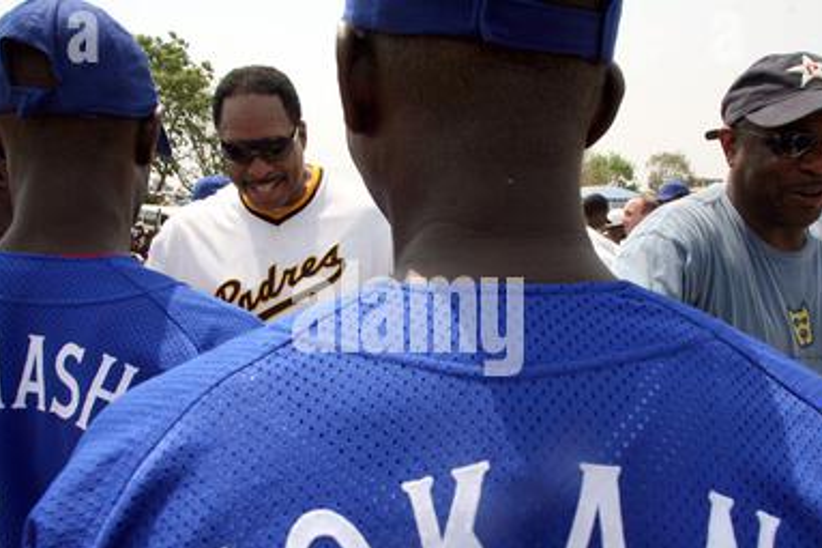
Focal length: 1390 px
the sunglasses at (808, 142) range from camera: 1.92m
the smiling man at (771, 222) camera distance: 1.95m
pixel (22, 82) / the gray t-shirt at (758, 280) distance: 1.01m
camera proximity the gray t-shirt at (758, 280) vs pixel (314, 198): the gray t-shirt at (758, 280)
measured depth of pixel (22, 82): 1.47m
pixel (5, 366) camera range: 1.40m
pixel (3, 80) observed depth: 1.47m
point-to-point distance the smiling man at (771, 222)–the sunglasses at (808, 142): 0.12m
